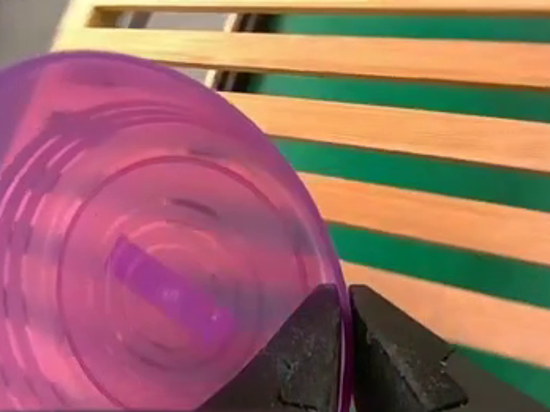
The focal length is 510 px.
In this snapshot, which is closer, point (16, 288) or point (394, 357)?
point (394, 357)

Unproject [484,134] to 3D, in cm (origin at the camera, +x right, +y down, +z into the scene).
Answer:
(6.4, -2.2, 15.4)

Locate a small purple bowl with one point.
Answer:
(95, 251)

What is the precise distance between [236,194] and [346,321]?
0.053 meters

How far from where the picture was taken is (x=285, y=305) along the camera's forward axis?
0.131 m

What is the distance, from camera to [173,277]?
0.467 ft

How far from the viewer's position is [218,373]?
0.136 m

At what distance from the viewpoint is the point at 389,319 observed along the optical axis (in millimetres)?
85

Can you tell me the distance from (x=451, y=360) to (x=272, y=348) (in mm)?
25

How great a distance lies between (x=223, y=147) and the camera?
0.132 m

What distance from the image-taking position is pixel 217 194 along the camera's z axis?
13.7 centimetres

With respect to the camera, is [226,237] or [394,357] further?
[226,237]

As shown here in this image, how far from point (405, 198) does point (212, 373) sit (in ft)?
0.252

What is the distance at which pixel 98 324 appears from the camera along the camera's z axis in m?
0.148

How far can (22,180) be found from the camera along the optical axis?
14.4 cm

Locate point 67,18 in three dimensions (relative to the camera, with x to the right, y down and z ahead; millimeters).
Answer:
(-100, -90, 251)

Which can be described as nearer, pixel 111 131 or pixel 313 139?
pixel 111 131

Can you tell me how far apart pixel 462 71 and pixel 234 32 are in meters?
0.095
